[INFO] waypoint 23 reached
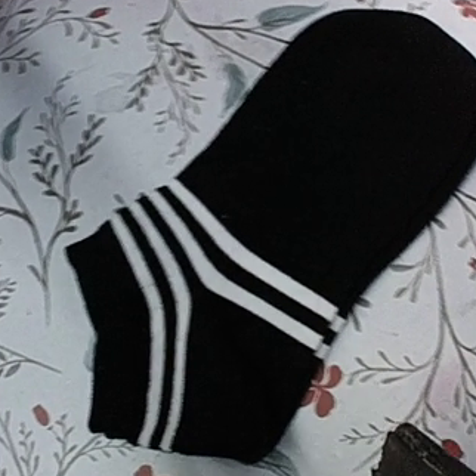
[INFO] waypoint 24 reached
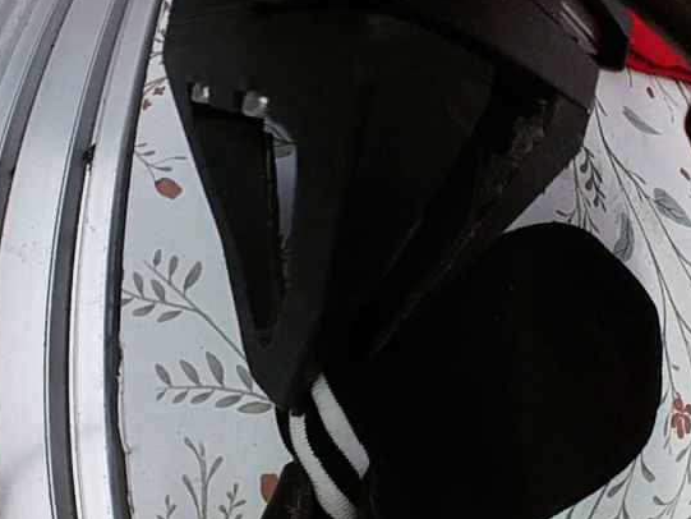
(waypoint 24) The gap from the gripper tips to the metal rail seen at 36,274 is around 9.9 cm.
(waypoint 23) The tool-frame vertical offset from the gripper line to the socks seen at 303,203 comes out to 1.8 cm up.
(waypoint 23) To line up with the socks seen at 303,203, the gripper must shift right.
